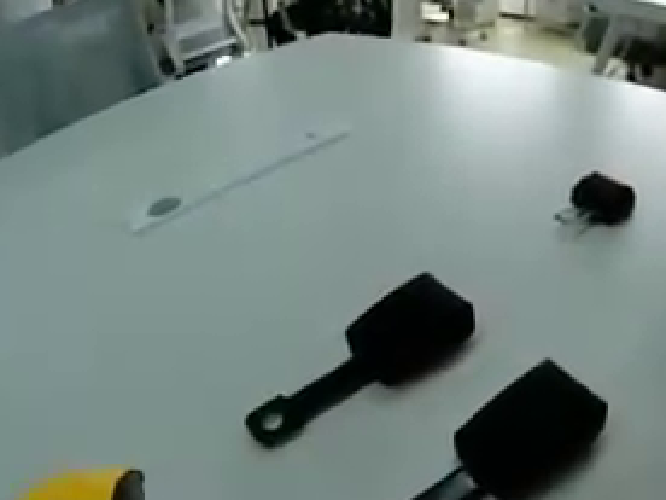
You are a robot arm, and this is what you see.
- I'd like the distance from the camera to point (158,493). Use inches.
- The camera is 10.7 in from point (158,493).
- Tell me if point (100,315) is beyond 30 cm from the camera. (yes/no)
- Yes
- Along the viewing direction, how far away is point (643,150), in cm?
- 51.3 cm, roughly.
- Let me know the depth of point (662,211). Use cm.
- I'd say 41.1 cm.
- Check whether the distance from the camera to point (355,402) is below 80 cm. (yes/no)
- Yes
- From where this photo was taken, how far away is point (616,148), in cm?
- 52.3 cm, roughly.
